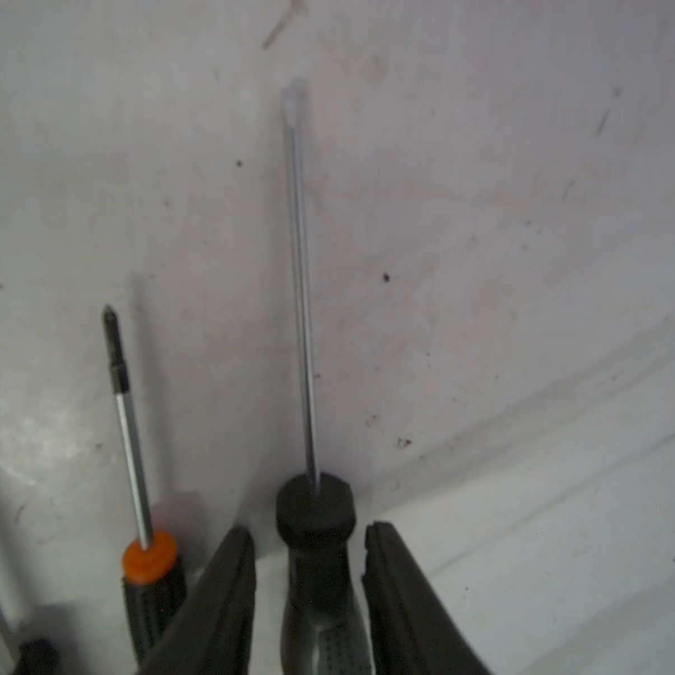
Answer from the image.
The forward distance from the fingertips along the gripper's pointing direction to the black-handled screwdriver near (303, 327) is 0.9 cm.
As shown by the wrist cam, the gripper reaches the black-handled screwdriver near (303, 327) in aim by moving up.
